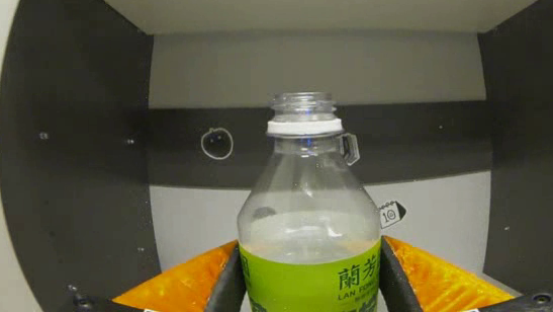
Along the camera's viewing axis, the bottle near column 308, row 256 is 11 cm out.
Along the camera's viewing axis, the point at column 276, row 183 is 13 cm out.
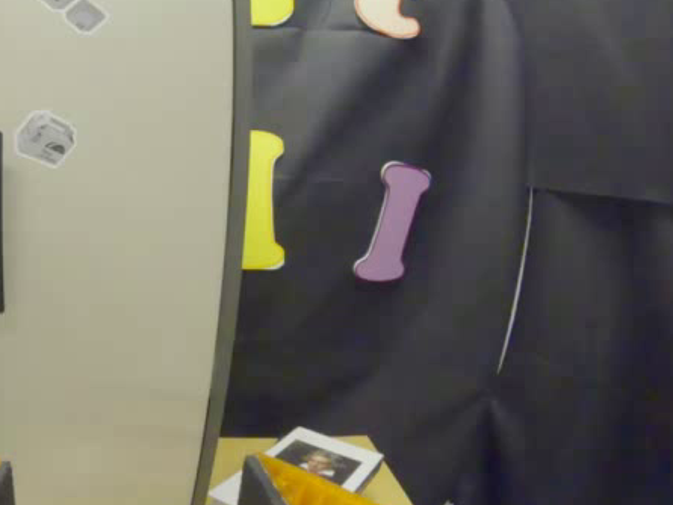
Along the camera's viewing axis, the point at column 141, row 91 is 37 cm out.
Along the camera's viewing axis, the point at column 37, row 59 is 32 cm out.
